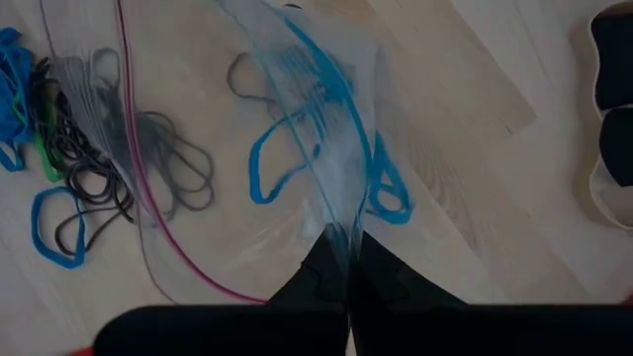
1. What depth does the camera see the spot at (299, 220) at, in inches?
9.1 inches
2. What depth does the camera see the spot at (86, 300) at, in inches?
10.0 inches
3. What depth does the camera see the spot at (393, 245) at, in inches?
8.8 inches
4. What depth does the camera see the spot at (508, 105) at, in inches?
8.3 inches
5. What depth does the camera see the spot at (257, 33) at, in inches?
9.0 inches
